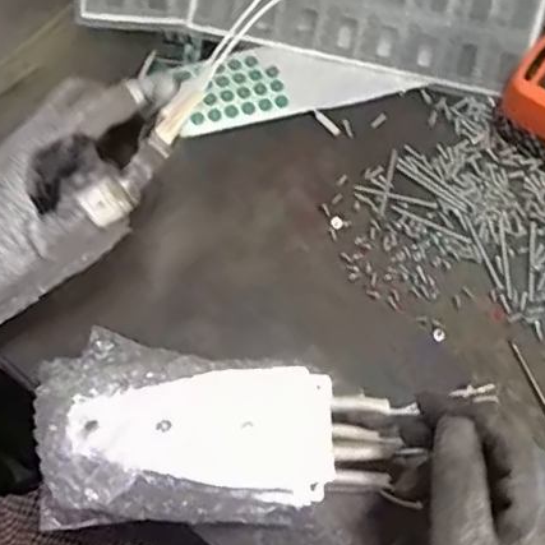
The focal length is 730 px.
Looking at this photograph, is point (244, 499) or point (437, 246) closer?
point (244, 499)

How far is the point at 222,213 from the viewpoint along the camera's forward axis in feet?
1.729

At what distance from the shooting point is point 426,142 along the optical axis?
0.547m

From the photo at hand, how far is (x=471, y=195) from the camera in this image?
531mm

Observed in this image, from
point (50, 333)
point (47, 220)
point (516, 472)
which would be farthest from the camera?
point (50, 333)

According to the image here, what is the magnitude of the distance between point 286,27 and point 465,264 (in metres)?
0.227

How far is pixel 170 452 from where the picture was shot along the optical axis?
39.0 cm

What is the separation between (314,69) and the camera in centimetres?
56.2

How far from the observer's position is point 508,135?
1.809ft

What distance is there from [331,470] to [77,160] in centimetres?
21.7

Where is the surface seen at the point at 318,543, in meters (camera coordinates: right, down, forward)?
(0.028, 0.164, 0.434)

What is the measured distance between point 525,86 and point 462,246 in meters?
0.118

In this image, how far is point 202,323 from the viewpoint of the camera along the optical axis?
49.6cm

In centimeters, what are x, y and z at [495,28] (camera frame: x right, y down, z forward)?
(17.0, -18.5, 55.3)

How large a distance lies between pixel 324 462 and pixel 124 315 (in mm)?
175

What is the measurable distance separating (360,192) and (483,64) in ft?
0.473

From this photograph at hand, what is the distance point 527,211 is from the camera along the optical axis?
52.7 cm

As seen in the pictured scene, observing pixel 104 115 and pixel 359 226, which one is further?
pixel 359 226

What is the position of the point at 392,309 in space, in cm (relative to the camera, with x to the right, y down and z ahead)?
(8.3, 2.6, 49.8)

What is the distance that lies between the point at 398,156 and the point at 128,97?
232 mm

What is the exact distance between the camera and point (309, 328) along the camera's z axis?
495 millimetres

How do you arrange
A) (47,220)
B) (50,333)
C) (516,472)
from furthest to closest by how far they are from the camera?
(50,333) → (47,220) → (516,472)

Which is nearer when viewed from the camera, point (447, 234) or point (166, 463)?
point (166, 463)
